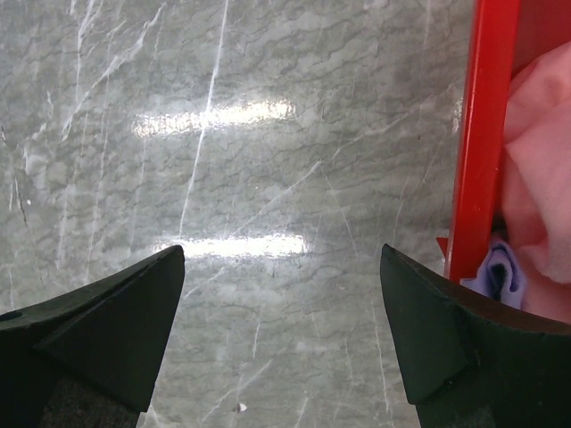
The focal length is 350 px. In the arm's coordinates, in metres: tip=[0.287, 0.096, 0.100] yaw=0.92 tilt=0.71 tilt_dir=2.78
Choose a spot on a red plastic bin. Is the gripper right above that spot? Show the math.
Red plastic bin: pixel (514, 31)
Spot straight below the gripper: (318, 213)
Gap right in the image ≈ 0.085 m
Gap up in the image ≈ 0.086 m
Image right, in the arm's axes = (cos(yaw), sin(yaw)) = (cos(0.92), sin(0.92)) = (0.606, 0.796)
Image up, in the arm's axes = (-sin(yaw), cos(yaw)) = (-0.796, 0.606)
Move = gap right * image right + gap up * image up = 0.085 * (0.606, 0.796) + 0.086 * (-0.796, 0.606) = (-0.017, 0.120) m
Goal = tip + move = (0.287, 0.096) + (-0.017, 0.120) = (0.270, 0.216) m
Length of the move = sqrt((-0.017)^2 + 0.120^2) = 0.121 m
Lined up (within 0.02 m)? 0.121 >= 0.02, so no
